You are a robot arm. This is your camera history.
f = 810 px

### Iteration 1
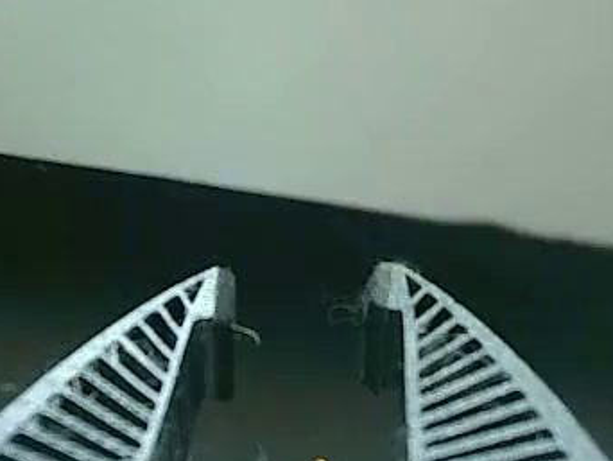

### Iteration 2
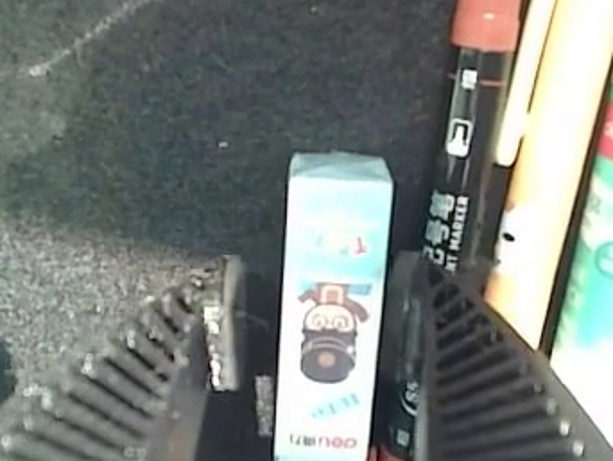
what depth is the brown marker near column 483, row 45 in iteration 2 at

About 13.0 cm

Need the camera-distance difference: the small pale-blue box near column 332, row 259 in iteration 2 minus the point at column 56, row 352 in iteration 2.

About -2.8 cm

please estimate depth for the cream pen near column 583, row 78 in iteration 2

About 13.3 cm

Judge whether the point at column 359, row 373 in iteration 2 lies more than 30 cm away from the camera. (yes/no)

No

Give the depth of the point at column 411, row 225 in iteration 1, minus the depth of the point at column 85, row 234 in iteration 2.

32.6 cm

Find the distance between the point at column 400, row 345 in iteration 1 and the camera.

About 11.1 cm

